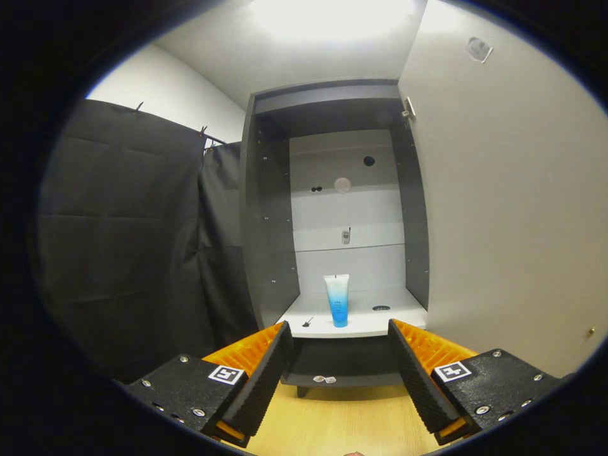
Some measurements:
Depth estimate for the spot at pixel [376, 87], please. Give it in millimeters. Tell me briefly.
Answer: Estimated at 354 millimetres.
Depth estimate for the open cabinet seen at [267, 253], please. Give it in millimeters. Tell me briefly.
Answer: I'd say 453 millimetres.
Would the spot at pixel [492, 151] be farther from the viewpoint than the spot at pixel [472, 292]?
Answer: no
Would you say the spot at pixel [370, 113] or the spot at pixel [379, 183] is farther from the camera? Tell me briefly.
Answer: The farther one is the spot at pixel [379, 183].
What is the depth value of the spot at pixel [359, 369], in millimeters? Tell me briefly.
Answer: Around 398 millimetres.
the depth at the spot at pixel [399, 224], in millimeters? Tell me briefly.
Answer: The camera is 574 millimetres from the spot at pixel [399, 224].
